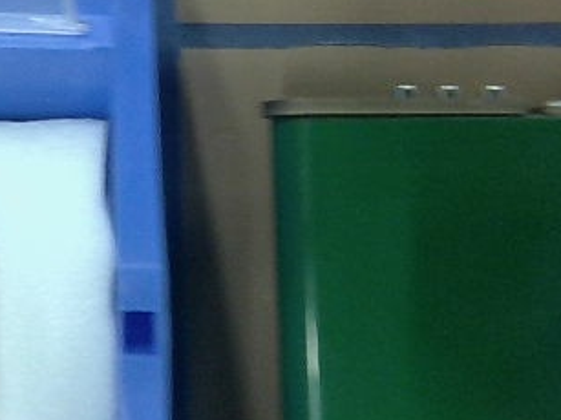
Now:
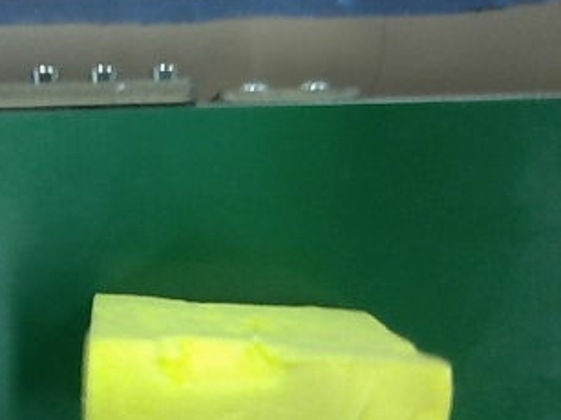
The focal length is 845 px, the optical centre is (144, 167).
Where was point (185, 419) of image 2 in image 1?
out of view
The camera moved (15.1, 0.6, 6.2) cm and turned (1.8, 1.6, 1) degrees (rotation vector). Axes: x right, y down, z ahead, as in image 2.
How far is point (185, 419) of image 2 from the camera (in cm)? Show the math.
In image 1: out of view, so can't triangulate
Depth ≈ 13.8 cm
